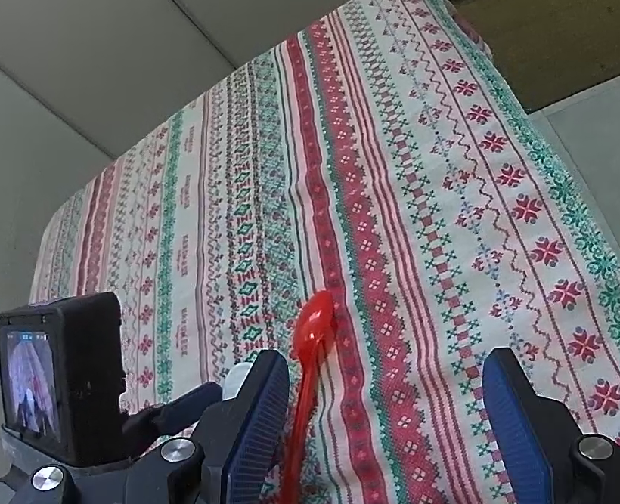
1. the depth at the spot at column 469, row 180?
1) 134 mm
2) 555 mm
3) 273 mm
3
2. How do the spot at column 438, row 384 and the spot at column 547, row 370 compare, which is closer to the camera?
1) the spot at column 438, row 384
2) the spot at column 547, row 370
2
3. which of the spot at column 299, row 226 and the spot at column 69, row 43 does the camera see from farther away
1) the spot at column 299, row 226
2) the spot at column 69, row 43
2
